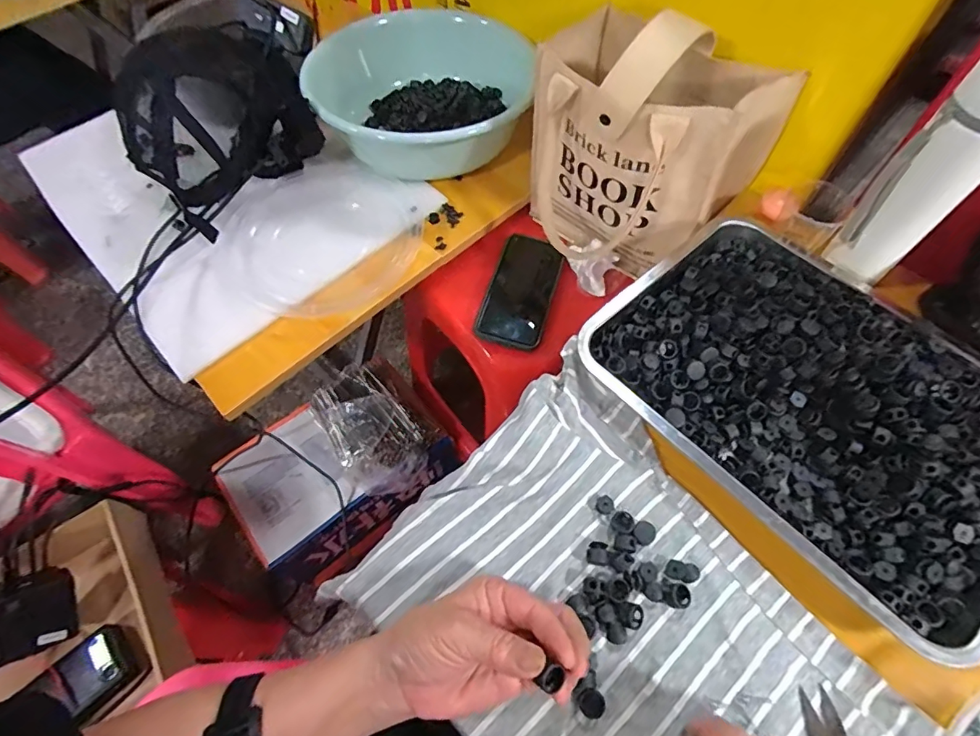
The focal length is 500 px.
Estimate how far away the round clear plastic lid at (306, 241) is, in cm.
60.5
